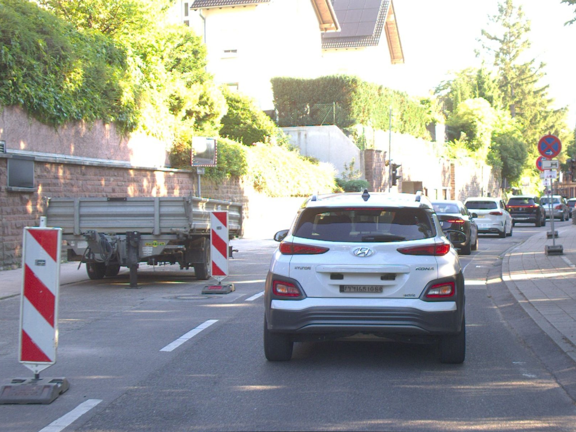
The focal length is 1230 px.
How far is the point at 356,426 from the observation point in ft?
27.1

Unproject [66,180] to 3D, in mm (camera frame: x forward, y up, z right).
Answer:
(28360, 802, -5083)

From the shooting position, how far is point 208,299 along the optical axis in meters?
18.1

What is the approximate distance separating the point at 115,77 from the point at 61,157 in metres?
4.14

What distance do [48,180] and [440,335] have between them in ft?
59.8

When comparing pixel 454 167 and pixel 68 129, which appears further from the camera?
pixel 454 167

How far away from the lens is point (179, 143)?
128ft

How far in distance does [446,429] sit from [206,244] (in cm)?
1429

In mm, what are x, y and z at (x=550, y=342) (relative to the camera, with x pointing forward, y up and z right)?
(12765, -1303, 2726)

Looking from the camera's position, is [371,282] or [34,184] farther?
[34,184]

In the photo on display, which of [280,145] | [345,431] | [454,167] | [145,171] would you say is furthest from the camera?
[454,167]

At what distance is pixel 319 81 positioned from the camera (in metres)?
62.8

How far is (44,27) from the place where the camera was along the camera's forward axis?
94.2 feet

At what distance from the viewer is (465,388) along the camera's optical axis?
32.6 ft

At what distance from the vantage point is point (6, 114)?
26517 millimetres

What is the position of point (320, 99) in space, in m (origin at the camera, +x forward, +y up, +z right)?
(62.90, 5.91, 1.66)

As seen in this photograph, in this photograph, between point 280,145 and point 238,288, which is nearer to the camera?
point 238,288

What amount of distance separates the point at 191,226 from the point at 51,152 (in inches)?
386

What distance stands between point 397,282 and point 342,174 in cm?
4658

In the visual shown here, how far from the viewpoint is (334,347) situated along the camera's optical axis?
426 inches

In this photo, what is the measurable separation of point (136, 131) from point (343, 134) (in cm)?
2707

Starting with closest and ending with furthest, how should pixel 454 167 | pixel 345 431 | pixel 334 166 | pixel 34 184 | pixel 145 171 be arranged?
pixel 345 431, pixel 34 184, pixel 145 171, pixel 334 166, pixel 454 167

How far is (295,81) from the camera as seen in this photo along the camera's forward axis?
63.1m
